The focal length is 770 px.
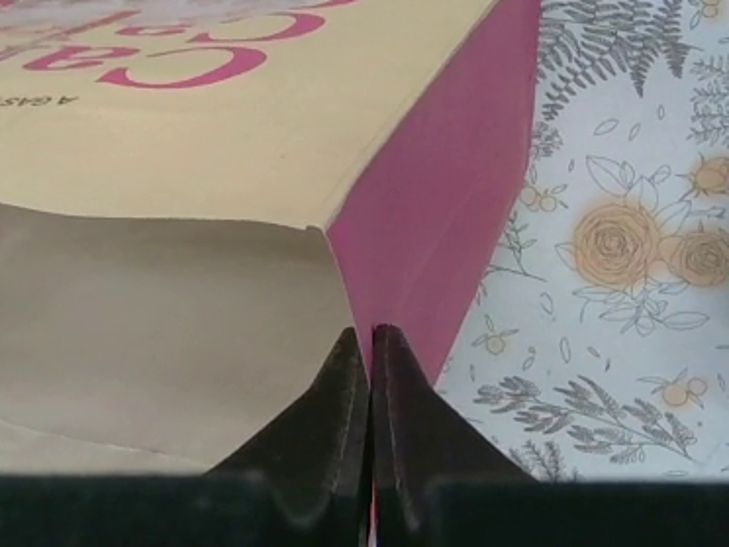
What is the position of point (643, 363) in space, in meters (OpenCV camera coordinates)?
(0.136, 0.044, 0.373)

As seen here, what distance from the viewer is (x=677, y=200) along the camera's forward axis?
0.364m

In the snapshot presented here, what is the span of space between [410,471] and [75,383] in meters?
0.200

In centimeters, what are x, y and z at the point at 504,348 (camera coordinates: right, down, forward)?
(7.1, 3.8, 39.1)

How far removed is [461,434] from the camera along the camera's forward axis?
0.092 metres

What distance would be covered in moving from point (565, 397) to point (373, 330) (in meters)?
0.268

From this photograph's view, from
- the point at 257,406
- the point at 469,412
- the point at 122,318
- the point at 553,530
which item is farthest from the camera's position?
the point at 469,412

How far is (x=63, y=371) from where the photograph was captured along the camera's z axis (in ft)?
0.839

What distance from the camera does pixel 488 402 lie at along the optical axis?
39.5 centimetres

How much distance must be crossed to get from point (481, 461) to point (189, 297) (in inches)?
7.92

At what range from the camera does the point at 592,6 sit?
14.47 inches

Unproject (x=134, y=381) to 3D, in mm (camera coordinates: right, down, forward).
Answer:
(-75, 35, 252)

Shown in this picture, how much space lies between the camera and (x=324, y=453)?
8.6cm

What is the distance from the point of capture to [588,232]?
37.6 centimetres

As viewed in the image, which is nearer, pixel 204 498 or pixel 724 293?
pixel 204 498

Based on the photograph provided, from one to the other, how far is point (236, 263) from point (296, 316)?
0.106 ft

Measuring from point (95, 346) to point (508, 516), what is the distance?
24.9 cm

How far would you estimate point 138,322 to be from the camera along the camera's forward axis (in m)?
0.267

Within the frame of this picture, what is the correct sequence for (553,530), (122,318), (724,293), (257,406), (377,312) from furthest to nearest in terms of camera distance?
(724,293) → (122,318) → (257,406) → (377,312) → (553,530)

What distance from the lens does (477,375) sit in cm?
39.5

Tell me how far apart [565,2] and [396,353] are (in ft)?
0.985

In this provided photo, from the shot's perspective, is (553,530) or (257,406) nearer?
(553,530)
